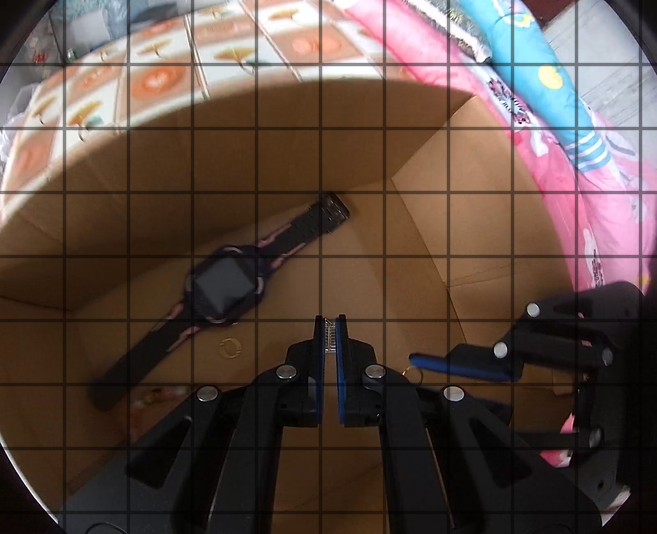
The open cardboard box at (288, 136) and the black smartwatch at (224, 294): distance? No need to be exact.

10 centimeters

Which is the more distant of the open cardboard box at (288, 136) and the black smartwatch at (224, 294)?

the black smartwatch

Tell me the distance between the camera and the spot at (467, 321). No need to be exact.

19 centimeters

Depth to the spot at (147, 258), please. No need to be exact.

13 centimeters

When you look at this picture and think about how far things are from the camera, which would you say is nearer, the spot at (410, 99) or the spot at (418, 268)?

the spot at (410, 99)

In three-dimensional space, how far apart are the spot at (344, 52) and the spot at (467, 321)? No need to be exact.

33 centimeters

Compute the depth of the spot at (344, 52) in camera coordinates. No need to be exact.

23 centimeters

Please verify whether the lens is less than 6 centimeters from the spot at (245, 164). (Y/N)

N

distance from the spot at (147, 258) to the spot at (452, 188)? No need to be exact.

21 centimeters

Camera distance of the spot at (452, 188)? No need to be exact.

16 centimeters

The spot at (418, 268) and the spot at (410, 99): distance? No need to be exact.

13 centimeters

